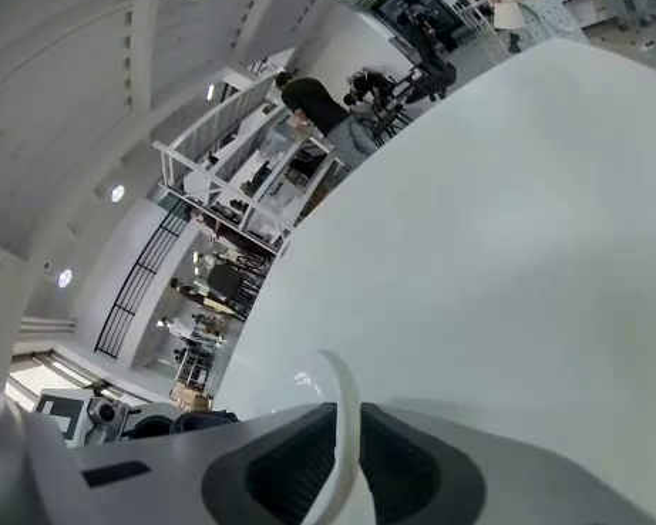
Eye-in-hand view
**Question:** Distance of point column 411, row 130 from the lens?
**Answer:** 33.0 cm

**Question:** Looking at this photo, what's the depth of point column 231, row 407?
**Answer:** 39.0 cm

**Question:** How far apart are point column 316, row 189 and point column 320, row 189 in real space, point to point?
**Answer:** 4.8 cm

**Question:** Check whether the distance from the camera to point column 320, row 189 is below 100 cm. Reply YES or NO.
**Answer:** NO

